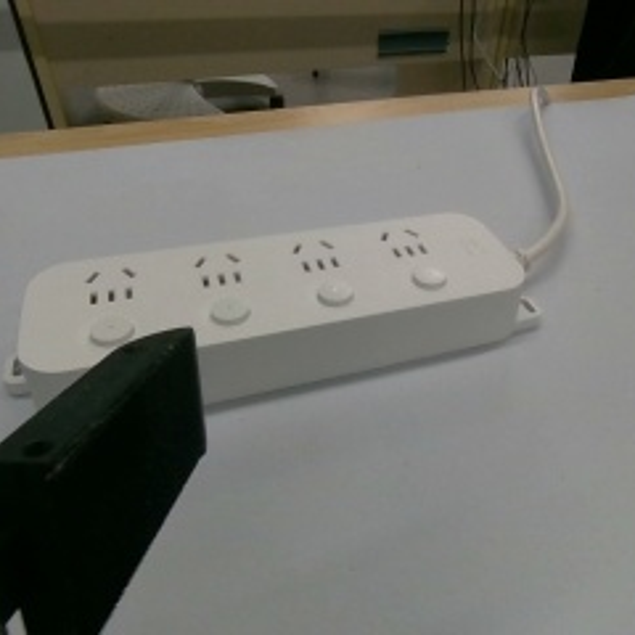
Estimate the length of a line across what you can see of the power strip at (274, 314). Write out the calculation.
Real span ≈ 19.4 cm
Opposite edges: (20, 348), (521, 283)
Span in the image = √((521 - 20)² + (348 - 283)²) = 505 px
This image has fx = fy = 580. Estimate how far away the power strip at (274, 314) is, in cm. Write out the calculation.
Distance = focal length · real span / span in the image = 580 · 19.4 / 505 = 22.3 cm
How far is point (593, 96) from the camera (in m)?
0.609
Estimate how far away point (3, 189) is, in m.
0.333
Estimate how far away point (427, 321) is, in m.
0.239
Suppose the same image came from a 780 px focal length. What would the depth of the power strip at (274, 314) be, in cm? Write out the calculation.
Distance = focal length · real span / span in the image = 780 · 19.4 / 505 = 30.0 cm
